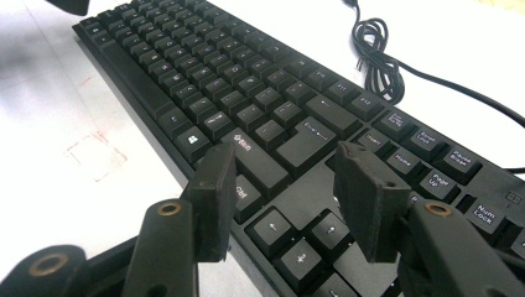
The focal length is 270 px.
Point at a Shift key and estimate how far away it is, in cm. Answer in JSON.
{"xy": [263, 171], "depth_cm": 14.6}
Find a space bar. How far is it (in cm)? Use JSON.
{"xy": [157, 103], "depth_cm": 18.6}
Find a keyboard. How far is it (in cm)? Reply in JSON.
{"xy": [217, 86], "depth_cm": 19.0}
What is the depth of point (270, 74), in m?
0.20
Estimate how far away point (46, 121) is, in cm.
20.8
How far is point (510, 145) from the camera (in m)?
0.18
